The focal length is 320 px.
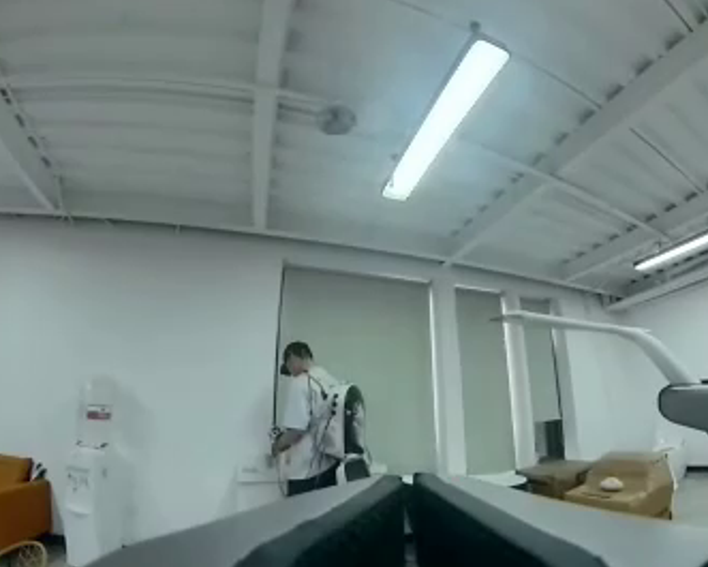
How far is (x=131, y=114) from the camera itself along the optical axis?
5.873 ft

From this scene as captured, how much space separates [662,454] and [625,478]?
0.40 metres

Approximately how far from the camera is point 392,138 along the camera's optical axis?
6.630ft

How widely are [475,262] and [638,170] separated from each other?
176.9 centimetres

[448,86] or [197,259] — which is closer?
[448,86]

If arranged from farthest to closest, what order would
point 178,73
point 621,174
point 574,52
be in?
point 621,174 → point 178,73 → point 574,52

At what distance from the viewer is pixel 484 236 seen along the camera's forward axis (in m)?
2.74

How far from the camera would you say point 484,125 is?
6.000 ft

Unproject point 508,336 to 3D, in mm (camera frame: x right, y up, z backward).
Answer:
(1769, -610, -3401)

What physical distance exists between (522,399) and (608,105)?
2909 mm

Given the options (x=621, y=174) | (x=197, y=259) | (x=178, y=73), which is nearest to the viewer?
(x=178, y=73)

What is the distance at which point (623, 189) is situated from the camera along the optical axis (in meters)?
2.15

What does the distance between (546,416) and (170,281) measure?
4211 mm

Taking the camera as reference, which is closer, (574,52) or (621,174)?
(574,52)

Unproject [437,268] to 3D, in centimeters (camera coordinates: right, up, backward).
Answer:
(90.1, 17.0, -341.1)

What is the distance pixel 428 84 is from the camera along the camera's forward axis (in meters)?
1.61

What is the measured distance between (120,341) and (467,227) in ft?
10.37

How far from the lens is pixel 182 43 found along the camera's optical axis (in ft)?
4.56

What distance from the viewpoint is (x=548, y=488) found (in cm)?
204.7

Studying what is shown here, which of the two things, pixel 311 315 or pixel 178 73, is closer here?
pixel 178 73

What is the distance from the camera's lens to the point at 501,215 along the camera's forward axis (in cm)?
246.2

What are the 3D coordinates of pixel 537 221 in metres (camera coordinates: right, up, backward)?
(1.735, 0.622, -2.750)

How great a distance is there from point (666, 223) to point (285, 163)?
3543 millimetres
